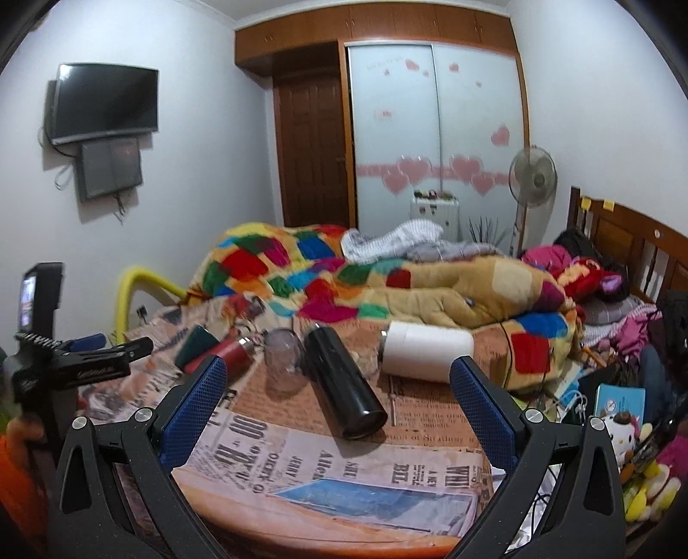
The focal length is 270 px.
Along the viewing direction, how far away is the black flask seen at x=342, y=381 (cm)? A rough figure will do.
33 cm or so.
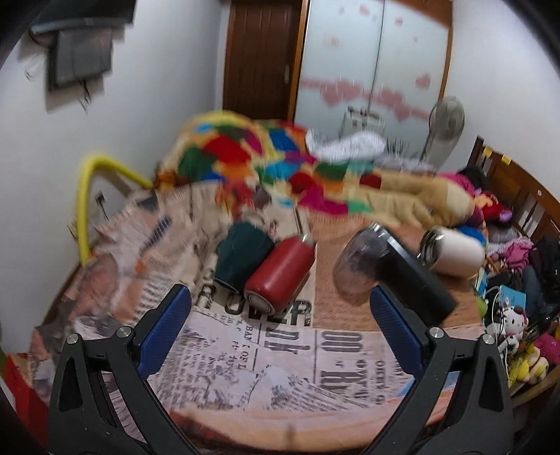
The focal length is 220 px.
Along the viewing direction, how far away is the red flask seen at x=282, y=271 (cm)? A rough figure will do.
27 cm or so.
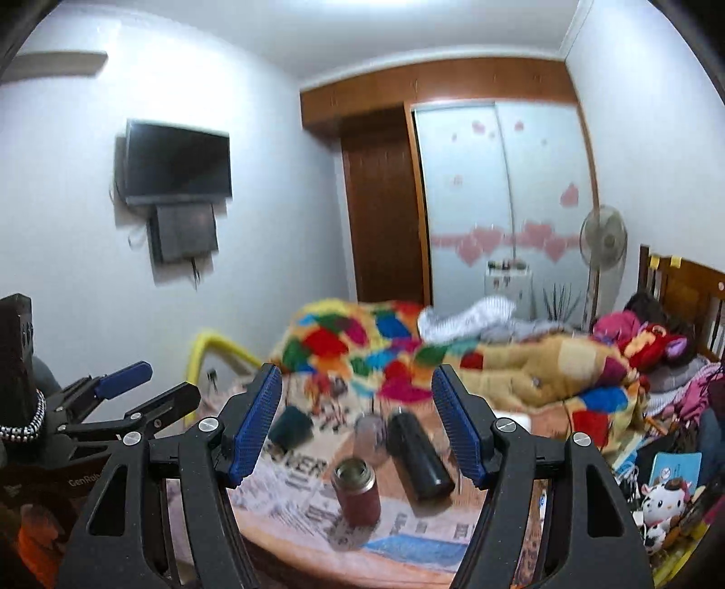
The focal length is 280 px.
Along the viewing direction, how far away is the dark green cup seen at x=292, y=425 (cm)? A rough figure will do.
52 cm or so.
